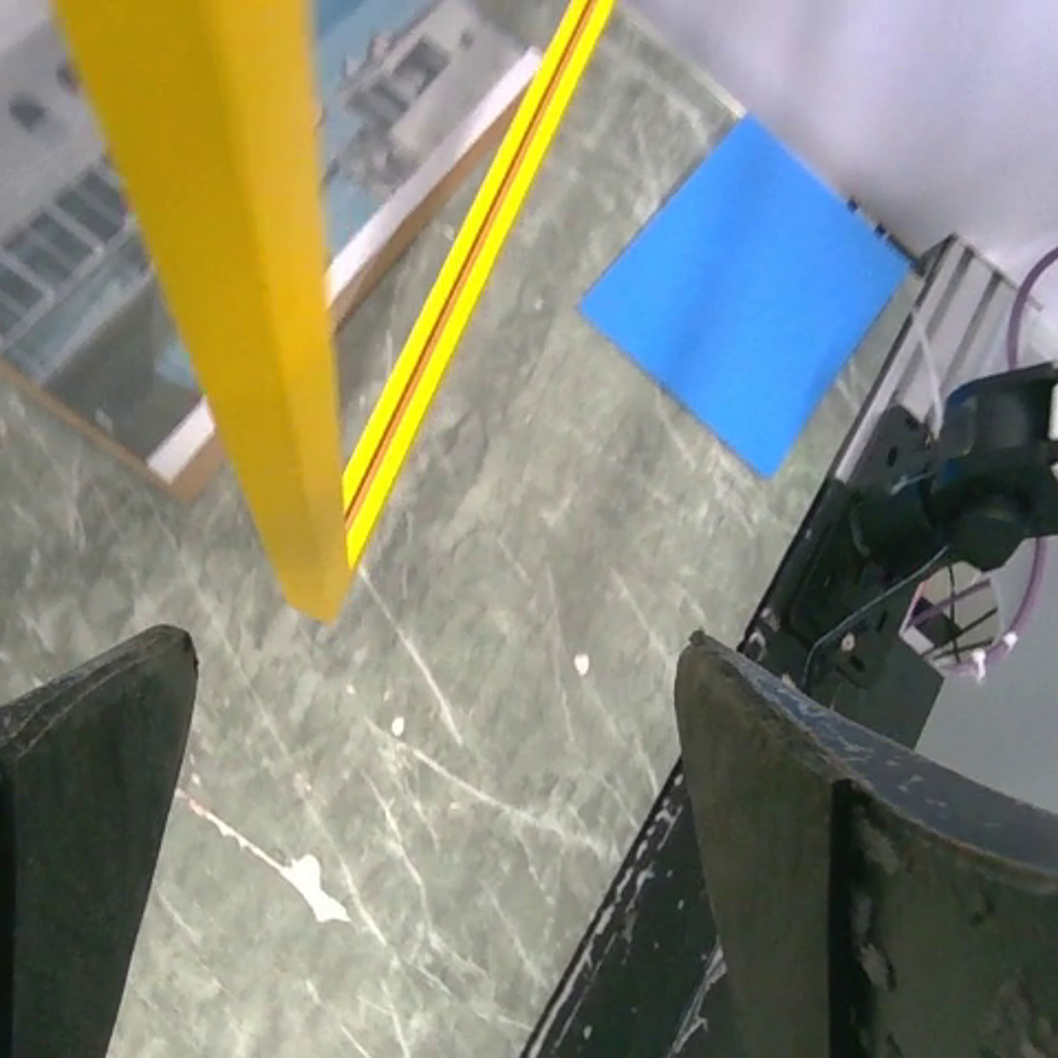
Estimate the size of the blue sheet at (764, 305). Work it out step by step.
Actual size ≈ 16.1 cm
Edges: (659, 210), (839, 372)
Apparent size = √((839 - 659)² + (372 - 210)²) = 242 px
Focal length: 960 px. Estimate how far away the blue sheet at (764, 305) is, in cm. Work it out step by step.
Depth = focal length × actual size / apparent size = 960 × 16.1 / 242 = 63.9 cm
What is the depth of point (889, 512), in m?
0.560
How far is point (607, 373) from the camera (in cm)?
57.4
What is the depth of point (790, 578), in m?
0.573
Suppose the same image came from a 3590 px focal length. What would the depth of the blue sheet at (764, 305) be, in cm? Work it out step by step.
Depth = focal length × actual size / apparent size = 3590 × 16.1 / 242 = 238.8 cm
